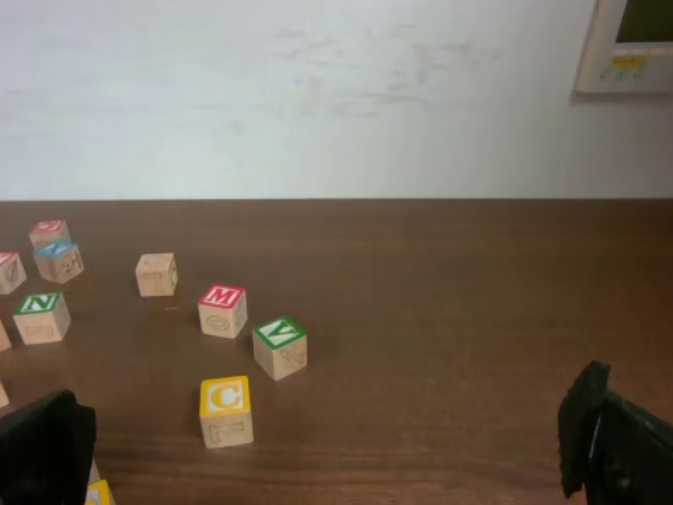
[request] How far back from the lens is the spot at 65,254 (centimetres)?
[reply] ~43.0 cm
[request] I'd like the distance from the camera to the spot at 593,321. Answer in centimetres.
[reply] ~40.9 cm
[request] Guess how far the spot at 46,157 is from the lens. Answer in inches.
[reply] ~22.6 in
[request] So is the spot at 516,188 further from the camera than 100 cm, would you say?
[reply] No
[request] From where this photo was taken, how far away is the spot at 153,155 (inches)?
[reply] ~22.9 in
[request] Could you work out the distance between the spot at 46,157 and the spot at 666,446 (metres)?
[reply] ~0.682 m
